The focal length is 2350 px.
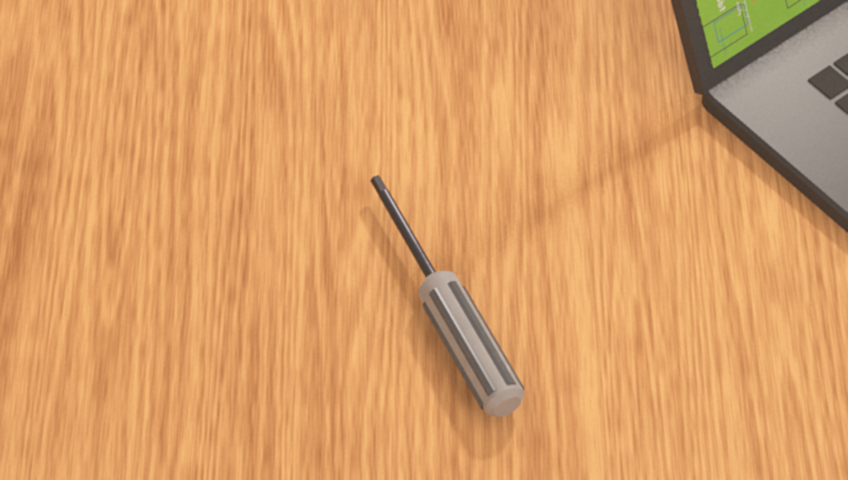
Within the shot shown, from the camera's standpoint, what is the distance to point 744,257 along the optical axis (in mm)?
1136

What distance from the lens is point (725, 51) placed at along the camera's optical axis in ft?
3.89

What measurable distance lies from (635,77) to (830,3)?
4.42 inches

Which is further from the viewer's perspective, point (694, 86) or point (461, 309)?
point (694, 86)

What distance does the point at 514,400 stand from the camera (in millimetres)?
1060

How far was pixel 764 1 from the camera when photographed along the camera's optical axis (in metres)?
1.19

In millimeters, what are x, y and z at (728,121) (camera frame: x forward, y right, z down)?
(1179, 153, -60)

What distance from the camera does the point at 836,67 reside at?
1200 mm

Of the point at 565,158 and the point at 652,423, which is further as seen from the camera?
the point at 565,158

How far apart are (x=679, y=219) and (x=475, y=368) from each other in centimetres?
14.9

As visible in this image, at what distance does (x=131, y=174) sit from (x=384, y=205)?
0.12m

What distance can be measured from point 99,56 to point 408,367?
0.24 m

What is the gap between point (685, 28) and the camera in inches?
45.99

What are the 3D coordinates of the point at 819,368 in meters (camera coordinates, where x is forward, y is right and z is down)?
(1.099, 0.185, 0.060)

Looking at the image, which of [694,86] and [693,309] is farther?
[694,86]

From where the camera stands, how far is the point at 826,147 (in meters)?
1.17

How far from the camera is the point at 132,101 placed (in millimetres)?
1172

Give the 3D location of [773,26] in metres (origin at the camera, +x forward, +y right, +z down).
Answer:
(1.201, 0.179, -0.109)

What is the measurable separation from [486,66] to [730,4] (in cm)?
12.7

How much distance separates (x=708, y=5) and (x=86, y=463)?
385 mm

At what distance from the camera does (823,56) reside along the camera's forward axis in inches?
47.39
